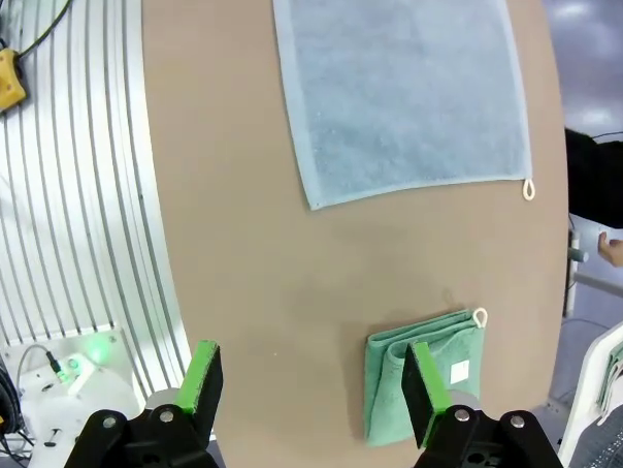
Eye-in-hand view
Input: The spot at (39,235) or the spot at (302,43): which one is farther away from the camera?
Output: spot at (39,235)
Input: For this photo, is the spot at (333,22) or the spot at (526,104) closer to the camera?
Output: spot at (333,22)
Input: Between the spot at (273,183) and the green towel near (389,393), what's the distance, in centimetres? Digits only.
Output: 28.6
Input: Q: distance between the spot at (57,113) and the spot at (526,104), in centimetres? Digits only.
Output: 68.5
Input: Looking at this photo, what's the depth of the spot at (37,401), in centimetres? Digits only.
Output: 39.5
